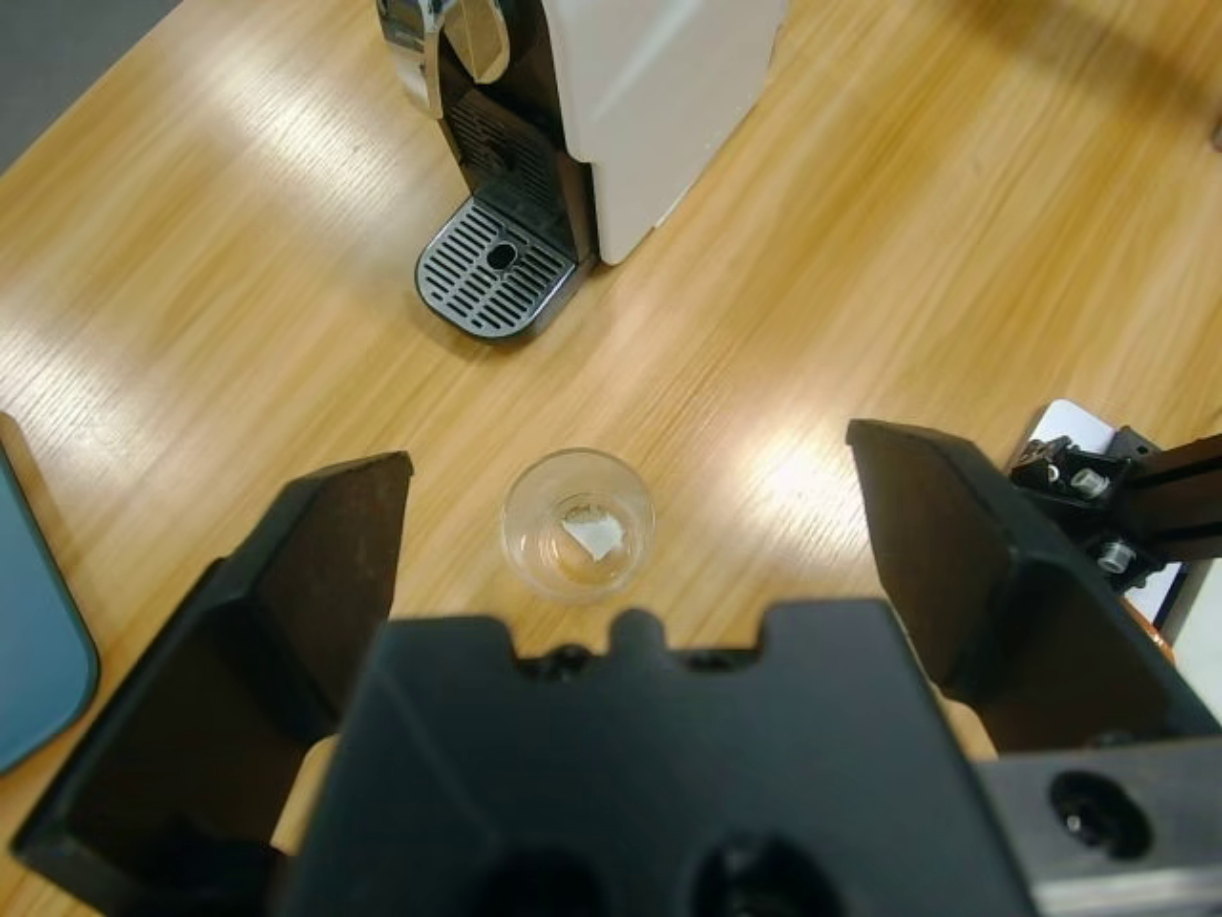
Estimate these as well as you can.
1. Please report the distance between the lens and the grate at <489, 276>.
0.342 metres
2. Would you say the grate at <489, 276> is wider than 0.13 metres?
no
